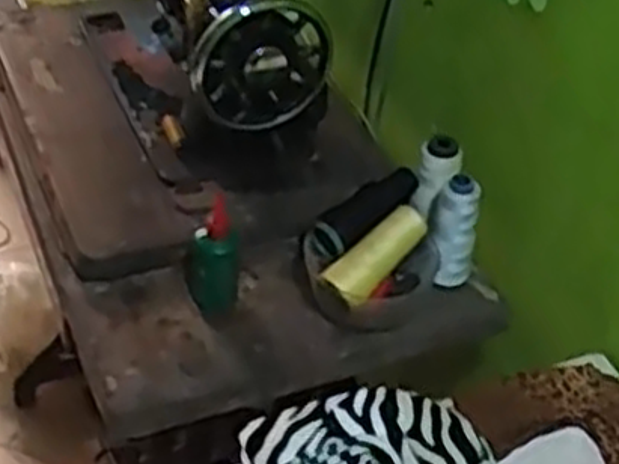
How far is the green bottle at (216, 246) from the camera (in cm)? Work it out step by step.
Edge pixels: (214, 196), (221, 313)
True size: about 10.7 cm
Apparent size = sqrt((221 - 214)^2 + (313 - 196)^2) = 117 px
Focal length: about 1040 px
Distance = focal length * true size / apparent size = 1040 * 10.7 / 117 = 95.1 cm
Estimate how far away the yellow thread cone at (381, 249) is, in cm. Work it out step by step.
Edge pixels: (338, 293), (420, 213)
True size: about 10.4 cm
Apparent size = sqrt((420 - 338)^2 + (293 - 213)^2) = 115 px
Distance = focal length * true size / apparent size = 1040 * 10.4 / 115 = 94.1 cm
